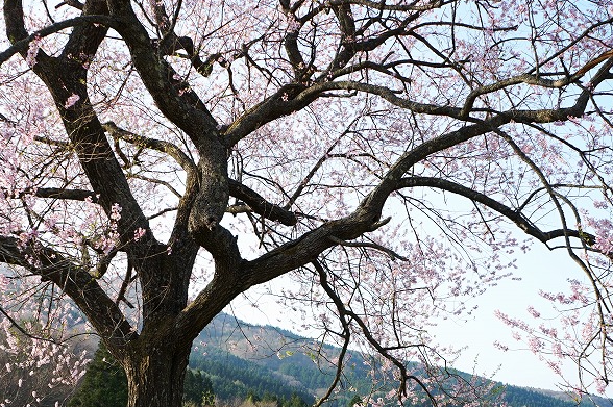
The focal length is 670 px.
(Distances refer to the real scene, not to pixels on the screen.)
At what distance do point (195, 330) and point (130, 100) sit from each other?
278 centimetres

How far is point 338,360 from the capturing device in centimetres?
701

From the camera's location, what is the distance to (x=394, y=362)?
672cm

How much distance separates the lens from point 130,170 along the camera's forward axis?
6729 mm

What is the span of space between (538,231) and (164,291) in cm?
316

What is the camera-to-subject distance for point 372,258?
25.9 ft

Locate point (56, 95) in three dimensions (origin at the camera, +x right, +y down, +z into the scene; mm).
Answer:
(-2065, -886, 5676)

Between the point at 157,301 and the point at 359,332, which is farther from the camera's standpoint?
the point at 359,332

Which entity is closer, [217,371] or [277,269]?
[277,269]

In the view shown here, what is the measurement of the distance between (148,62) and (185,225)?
1415 mm

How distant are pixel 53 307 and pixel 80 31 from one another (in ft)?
7.67

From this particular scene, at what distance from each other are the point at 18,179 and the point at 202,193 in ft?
4.44

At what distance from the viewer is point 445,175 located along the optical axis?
7.72 m

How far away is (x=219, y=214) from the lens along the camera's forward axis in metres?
5.21

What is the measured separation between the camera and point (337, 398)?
760 cm

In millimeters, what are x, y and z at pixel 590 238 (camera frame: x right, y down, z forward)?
(2277, 288, 5331)

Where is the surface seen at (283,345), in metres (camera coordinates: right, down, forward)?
(-0.25, 1.50, 6.98)

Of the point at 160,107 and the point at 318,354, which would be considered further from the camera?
the point at 318,354

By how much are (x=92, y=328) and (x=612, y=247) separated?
4375 mm

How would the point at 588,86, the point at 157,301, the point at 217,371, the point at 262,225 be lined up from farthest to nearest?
the point at 217,371 → the point at 262,225 → the point at 157,301 → the point at 588,86

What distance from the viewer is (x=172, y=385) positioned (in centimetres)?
561

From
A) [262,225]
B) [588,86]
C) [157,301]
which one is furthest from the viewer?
[262,225]

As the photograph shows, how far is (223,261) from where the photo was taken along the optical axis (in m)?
5.37
